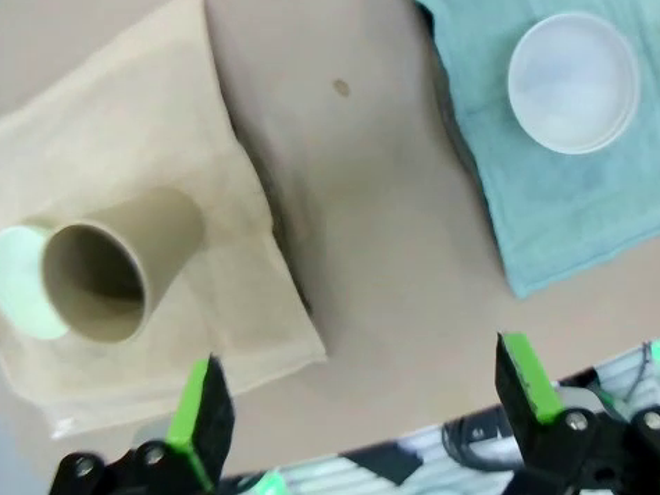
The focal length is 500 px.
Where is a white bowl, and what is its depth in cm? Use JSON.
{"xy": [571, 85], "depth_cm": 42.6}
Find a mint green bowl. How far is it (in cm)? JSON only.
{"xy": [13, 281], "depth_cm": 39.6}
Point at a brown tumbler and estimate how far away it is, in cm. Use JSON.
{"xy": [111, 269], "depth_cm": 35.8}
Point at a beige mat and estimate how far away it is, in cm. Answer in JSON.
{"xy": [138, 128], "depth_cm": 40.9}
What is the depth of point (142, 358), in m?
0.442
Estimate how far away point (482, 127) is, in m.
0.428
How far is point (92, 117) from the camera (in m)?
0.401
